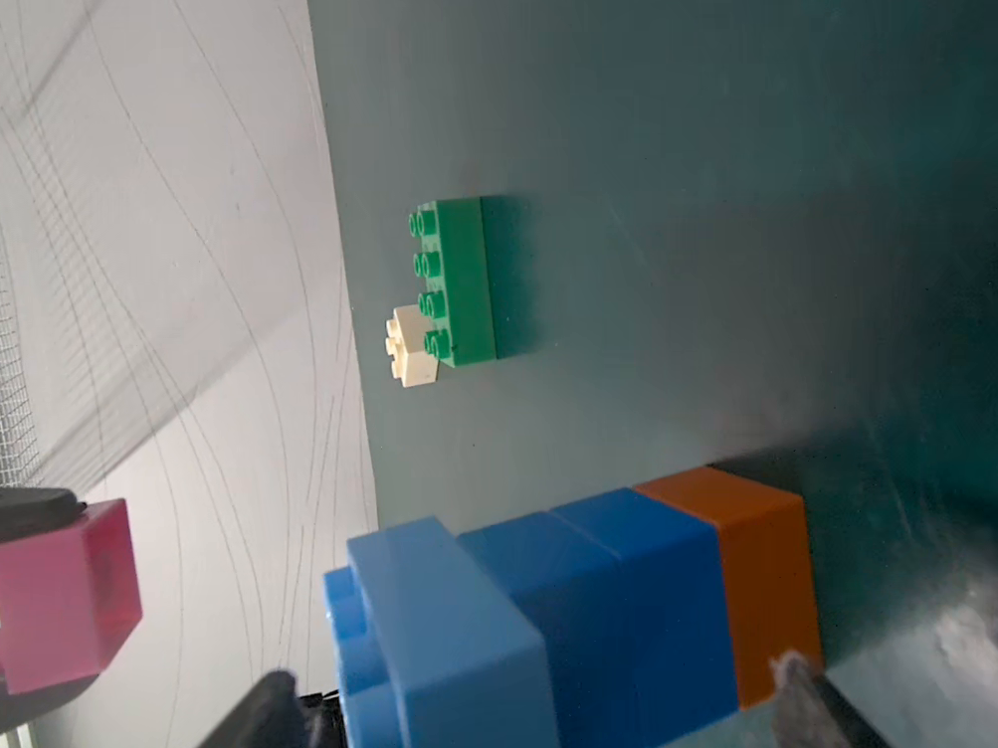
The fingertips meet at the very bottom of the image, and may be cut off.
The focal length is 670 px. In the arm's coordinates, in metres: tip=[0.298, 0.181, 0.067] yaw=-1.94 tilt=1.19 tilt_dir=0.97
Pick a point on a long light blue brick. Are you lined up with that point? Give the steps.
Long light blue brick: pixel (472, 735)
Where the gripper would land, going straight down: (617, 684)
Error right in the image ≈ 0.010 m, ignoring height (the point only appears left of the landing spot because of the viewpoint)
Error up in the image ≈ 0.008 m, ignoring height (the point only appears below the landing spot because of the viewpoint)
Image right, in the arm's axes = (cos(yaw), sin(yaw)) = (cos(-1.94), sin(-1.94)) = (-0.361, -0.933)
Image up, in the arm's axes = (-sin(yaw), cos(yaw)) = (0.933, -0.361)
Move = error right * image right + error up * image up = 0.010 * (-0.361, -0.933) + 0.008 * (0.933, -0.361) = (0.004, -0.012) m
New position = tip + move = (0.298, 0.181) + (0.004, -0.012) = (0.302, 0.169) m
Length of the move = sqrt(0.004^2 + (-0.012)^2) = 0.013 m
Lined up (within 0.02 m)? 0.013 < 0.02, so yes
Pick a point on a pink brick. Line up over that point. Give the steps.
Pink brick: pixel (56, 600)
Where the gripper would land, going straight down: (617, 684)
Error right in the image ≈ -0.107 m
Error up in the image ≈ -0.031 m, ignoring height (the point only appears above the landing spot because of the viewpoint)
Image right, in the arm's axes = (cos(yaw), sin(yaw)) = (cos(-1.94), sin(-1.94)) = (-0.361, -0.933)
Image up, in the arm's axes = (-sin(yaw), cos(yaw)) = (0.933, -0.361)
Move = error right * image right + error up * image up = -0.107 * (-0.361, -0.933) + (-0.031) * (0.933, -0.361) = (0.010, 0.111) m
New position = tip + move = (0.298, 0.181) + (0.010, 0.111) = (0.308, 0.292) m
Length of the move = sqrt(0.010^2 + 0.111^2) = 0.111 m
Lined up already (within 0.02 m)? 0.111 >= 0.02, so no
